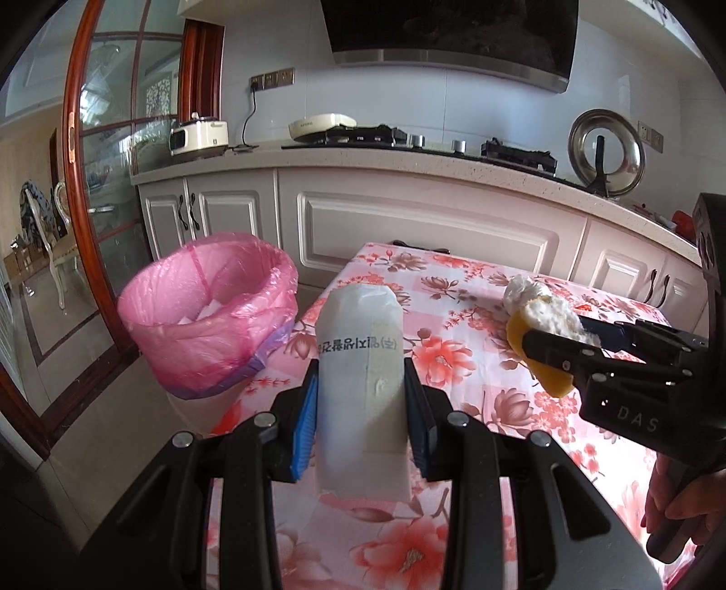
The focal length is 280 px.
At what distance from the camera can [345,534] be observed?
0.485ft

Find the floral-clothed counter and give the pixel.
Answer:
[454, 318]

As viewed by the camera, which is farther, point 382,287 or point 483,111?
point 483,111

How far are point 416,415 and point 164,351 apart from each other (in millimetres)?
254

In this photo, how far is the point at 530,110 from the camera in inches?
29.42

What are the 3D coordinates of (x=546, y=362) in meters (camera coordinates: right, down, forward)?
(0.102, 0.035, 0.128)

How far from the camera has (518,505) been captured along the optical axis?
2.14 inches

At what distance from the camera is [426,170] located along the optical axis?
49.7cm

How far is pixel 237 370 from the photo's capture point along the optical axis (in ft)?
0.899

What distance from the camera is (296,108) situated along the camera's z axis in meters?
1.033

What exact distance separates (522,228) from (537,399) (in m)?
0.396

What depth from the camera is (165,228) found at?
866 mm

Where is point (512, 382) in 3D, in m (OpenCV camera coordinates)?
(0.169, 0.094, 0.272)

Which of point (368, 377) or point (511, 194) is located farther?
point (511, 194)

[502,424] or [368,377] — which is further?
[502,424]

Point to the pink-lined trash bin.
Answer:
[208,313]

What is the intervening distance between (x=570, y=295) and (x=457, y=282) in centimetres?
25.0

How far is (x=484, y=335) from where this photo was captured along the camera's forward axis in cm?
34.2

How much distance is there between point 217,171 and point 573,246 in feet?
3.063
